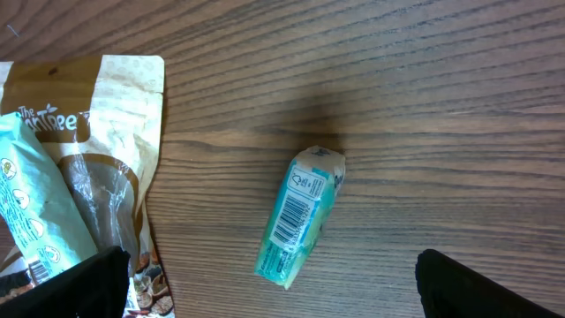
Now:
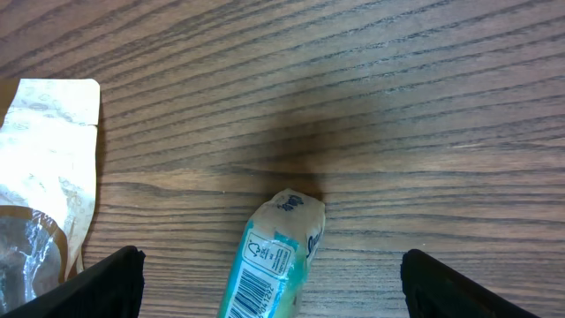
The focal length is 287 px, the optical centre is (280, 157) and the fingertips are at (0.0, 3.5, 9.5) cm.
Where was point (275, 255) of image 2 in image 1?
[312, 184]
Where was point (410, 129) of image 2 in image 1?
[416, 98]
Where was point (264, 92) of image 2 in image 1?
[299, 67]
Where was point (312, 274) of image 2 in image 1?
[333, 214]
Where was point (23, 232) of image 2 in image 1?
[108, 176]
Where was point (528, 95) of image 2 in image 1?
[510, 73]
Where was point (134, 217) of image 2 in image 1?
[189, 169]
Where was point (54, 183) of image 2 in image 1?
[130, 138]
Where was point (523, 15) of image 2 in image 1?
[510, 8]
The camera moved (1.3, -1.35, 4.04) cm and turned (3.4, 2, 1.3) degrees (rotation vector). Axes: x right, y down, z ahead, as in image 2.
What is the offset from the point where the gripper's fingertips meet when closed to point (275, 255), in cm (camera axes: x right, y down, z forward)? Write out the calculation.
In image 1: (312, 184)
Lens distortion: small
With the camera's turn undone = (312, 184) rotated by (-3.4, -2, -1.3) degrees = (303, 201)
Parallax in y = 201 - 255 = -54 px
Pixels from centre = 201 - 157 = 44 px
Depth = (focal length * move down - pixels from centre * move ahead) / parallax = (287 * (-1.35) - 44 * 4.04) / (-54) = (-387.45 - 177.76) / (-54) = -565.21 / (-54) = 10.5 cm
Right of the camera = (x - centre x) * depth / focal length = (275 - 280) * 10.5 / 287 = -0.2 cm
Down from the camera = (y - centre y) * depth / focal length = (255 - 157) * 10.5 / 287 = 3.6 cm
Offset = (right, down, depth) - fingertips = (-0.2, 3.6, 10.5) - (0.0, 3.5, 9.5) = (-0.2, 0.1, 1.0) cm
Between the fingers? maybe
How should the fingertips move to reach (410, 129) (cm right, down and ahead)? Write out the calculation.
In image 1: (416, 98)
Lens distortion: small
With the camera's turn undone = (416, 98) rotated by (-3.4, -2, -1.3) degrees = (401, 113)
Parallax in y = 113 - 129 = -16 px
Pixels from centre = 113 - 157 = -44 px
Depth = (focal length * move down - pixels from centre * move ahead) / parallax = (287 * (-1.35) - (-44) * 4.04) / (-16) = (-387.45 - (-177.76)) / (-16) = -209.69 / (-16) = 13.1 cm
Right of the camera = (x - centre x) * depth / focal length = (410 - 280) * 13.1 / 287 = 5.9 cm
Down from the camera = (y - centre y) * depth / focal length = (129 - 157) * 13.1 / 287 = -1.3 cm
Offset = (right, down, depth) - fingertips = (5.9, -1.3, 13.1) - (0.0, 3.5, 9.5) = (5.9, -4.8, 3.6) cm
Between the fingers? no
